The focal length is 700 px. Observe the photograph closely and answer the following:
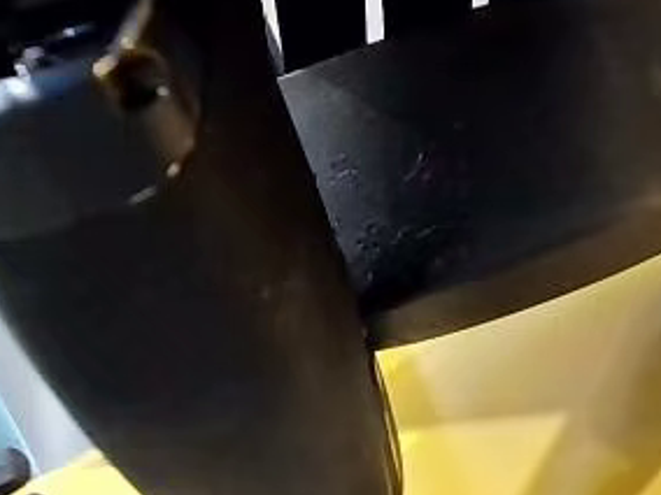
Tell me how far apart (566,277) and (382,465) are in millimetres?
31

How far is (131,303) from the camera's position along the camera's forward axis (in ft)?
0.211

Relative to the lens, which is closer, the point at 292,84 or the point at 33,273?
the point at 33,273

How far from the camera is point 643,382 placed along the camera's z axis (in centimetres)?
16.4

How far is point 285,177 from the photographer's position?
6.8cm

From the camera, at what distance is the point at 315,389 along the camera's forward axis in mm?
75

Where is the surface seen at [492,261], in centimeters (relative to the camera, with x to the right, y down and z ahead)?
(1.7, 0.1, 7.4)

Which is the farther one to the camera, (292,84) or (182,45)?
(292,84)

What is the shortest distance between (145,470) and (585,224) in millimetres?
54

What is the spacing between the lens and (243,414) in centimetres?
7.4

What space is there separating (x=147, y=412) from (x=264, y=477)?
0.016 meters

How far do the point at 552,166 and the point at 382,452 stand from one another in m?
0.039

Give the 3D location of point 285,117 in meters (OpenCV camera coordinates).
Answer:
(-0.004, -0.013, 0.067)

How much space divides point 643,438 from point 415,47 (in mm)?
107

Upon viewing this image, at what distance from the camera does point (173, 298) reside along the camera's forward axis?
0.065 metres

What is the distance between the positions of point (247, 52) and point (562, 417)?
0.437 ft

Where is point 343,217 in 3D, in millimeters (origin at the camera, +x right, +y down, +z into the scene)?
(2, -4, 83)

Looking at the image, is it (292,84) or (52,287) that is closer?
(52,287)

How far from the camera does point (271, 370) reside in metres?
0.072

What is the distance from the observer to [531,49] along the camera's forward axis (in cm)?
7.6

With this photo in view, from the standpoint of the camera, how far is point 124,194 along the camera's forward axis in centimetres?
5.8
